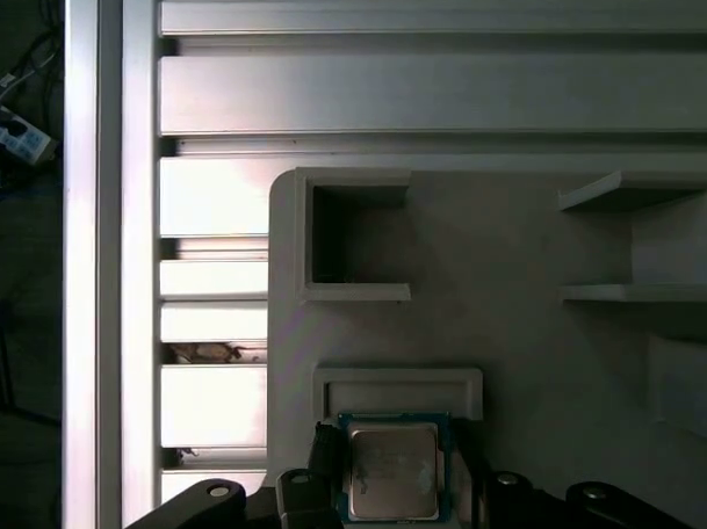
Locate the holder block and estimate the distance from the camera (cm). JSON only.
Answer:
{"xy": [395, 292], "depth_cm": 13.0}

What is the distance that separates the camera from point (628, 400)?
16.7 centimetres

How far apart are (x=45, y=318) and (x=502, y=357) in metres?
1.133

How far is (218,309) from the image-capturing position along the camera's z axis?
0.579 ft

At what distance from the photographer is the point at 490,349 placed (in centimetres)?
16.8

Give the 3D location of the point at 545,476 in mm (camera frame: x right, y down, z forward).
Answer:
(71, 78, 166)

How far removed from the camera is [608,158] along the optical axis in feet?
0.587

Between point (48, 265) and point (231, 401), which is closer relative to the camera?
point (231, 401)

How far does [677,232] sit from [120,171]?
20.0cm

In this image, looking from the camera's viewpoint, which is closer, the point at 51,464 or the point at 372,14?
the point at 372,14

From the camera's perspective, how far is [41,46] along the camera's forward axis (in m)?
1.037

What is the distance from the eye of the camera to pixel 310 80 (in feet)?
0.586

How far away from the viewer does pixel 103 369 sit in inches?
6.86

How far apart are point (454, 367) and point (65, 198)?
16.1cm

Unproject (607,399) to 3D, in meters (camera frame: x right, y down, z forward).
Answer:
(0.094, 0.050, 0.167)

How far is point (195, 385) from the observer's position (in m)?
0.175

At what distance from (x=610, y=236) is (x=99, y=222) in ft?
0.635
